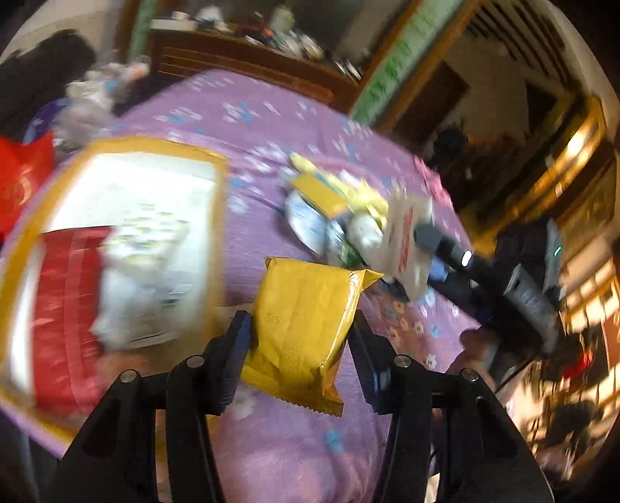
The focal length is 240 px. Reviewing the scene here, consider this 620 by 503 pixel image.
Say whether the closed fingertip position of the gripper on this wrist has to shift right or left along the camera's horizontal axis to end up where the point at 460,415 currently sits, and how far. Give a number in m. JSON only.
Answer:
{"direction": "right", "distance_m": 0.048}

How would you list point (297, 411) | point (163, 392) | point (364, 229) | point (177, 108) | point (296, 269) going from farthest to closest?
point (177, 108), point (364, 229), point (297, 411), point (296, 269), point (163, 392)

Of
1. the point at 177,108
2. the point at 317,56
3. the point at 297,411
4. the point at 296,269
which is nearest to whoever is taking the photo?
the point at 296,269

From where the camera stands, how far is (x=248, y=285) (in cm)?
22.0

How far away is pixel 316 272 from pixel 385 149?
0.68 m

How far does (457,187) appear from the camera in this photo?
2.70 m

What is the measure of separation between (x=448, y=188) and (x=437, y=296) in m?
3.13

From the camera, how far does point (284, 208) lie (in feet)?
0.99

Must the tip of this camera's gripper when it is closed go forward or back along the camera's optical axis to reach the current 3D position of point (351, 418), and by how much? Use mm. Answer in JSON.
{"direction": "forward", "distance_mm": 47}

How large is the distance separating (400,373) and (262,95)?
648 millimetres

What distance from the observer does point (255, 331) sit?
112mm

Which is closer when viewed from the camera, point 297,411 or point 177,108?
point 297,411

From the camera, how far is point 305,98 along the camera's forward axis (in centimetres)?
62.4

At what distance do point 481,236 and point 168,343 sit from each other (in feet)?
7.68

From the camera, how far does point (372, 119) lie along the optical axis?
1231mm

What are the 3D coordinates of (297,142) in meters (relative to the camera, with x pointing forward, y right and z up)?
(0.430, -0.005, 0.220)

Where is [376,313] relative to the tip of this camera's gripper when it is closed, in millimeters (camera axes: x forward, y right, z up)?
(135, 90, -33)

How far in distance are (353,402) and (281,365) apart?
0.448 ft

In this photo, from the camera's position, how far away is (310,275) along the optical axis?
113mm

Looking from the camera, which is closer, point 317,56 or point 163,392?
point 163,392

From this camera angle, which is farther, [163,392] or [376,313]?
[376,313]

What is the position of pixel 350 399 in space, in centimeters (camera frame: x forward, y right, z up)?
(19.0, 4.7, -13.4)

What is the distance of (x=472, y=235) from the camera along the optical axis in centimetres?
180.4

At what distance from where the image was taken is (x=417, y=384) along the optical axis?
6.0 cm

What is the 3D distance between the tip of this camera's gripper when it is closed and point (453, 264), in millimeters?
105

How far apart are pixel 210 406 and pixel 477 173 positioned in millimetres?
3586

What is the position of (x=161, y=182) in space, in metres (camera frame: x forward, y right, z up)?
(0.227, -0.154, 0.082)
